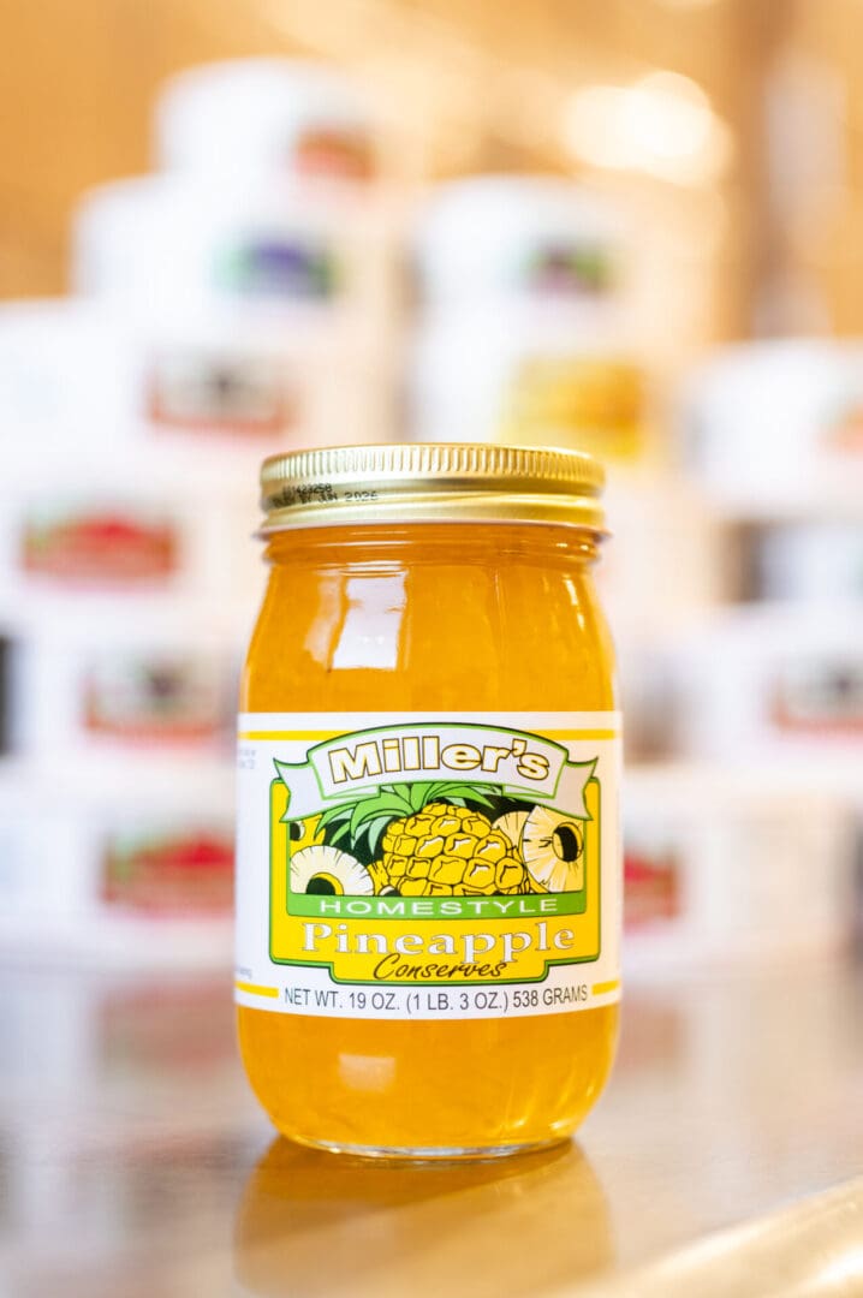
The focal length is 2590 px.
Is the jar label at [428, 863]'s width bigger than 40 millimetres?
Yes.
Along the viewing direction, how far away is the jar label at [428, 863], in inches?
It's about 20.4 inches away.
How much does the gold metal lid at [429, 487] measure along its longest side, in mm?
It's 70 millimetres long.
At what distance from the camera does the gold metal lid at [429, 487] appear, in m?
Estimated at 0.526 metres.
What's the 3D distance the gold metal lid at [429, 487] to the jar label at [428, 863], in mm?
It comes to 76 millimetres.
